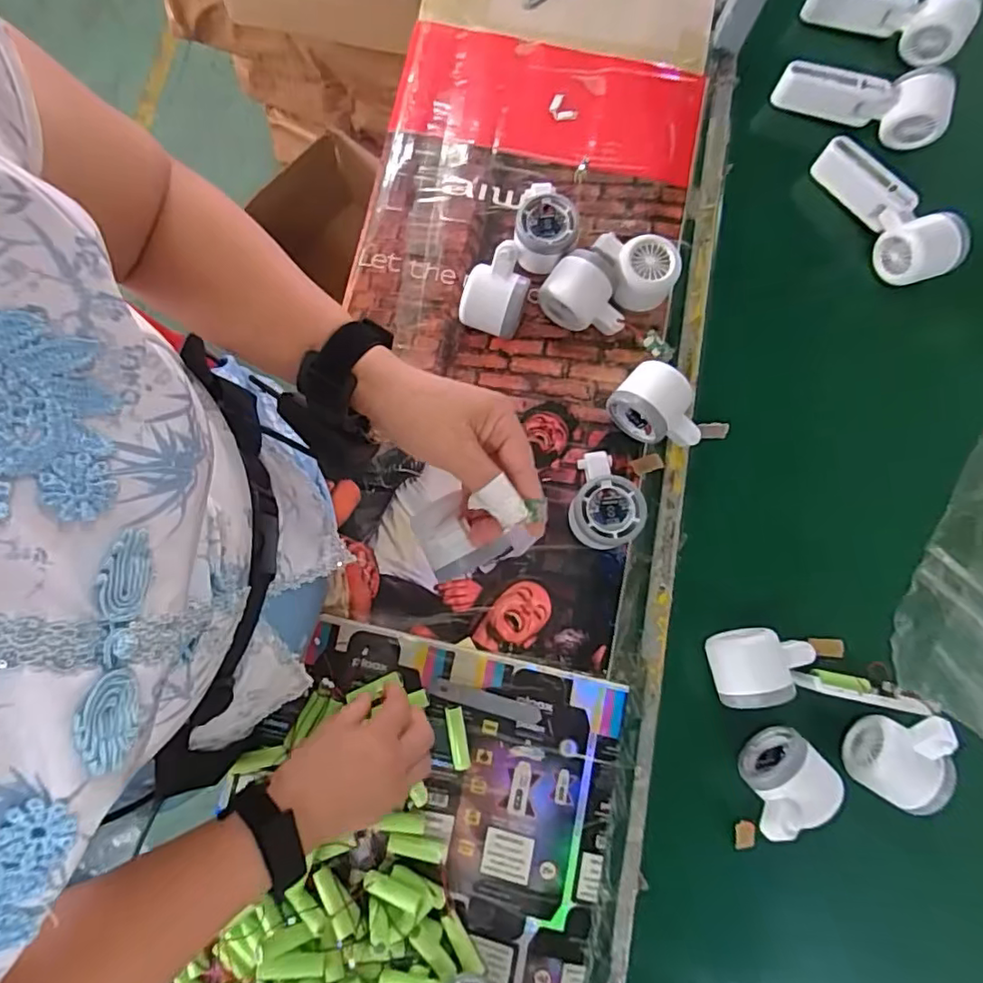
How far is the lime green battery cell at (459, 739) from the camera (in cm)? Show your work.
Endpoints: (452, 707), (462, 772)
Real size ≈ 5.6 cm
Size in the image = √((462 − 452)² + (772 − 707)²) = 66 px
Focal length ≈ 590 px
Depth = focal length × real size ÷ size in the image = 590 × 5.6 ÷ 66 = 50.1 cm
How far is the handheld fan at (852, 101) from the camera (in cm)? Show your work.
Endpoints: (769, 103), (952, 111)
Real size ≈ 19.5 cm
Size in the image = √((952 − 769)² + (111 − 103)²) = 183 px
Depth = focal length × real size ÷ size in the image = 590 × 19.5 ÷ 183 = 62.9 cm
